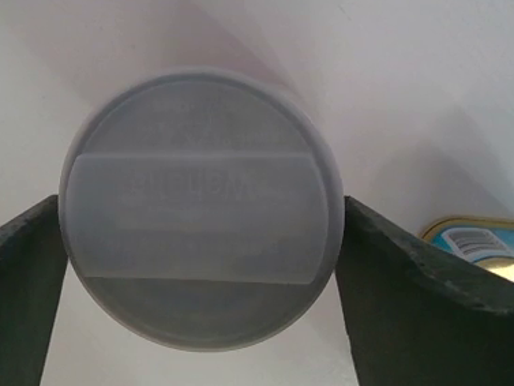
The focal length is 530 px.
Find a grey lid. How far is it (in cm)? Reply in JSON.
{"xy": [203, 201], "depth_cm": 11.8}
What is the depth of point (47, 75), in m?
0.251
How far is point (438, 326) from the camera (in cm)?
8.3
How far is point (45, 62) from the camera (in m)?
0.251
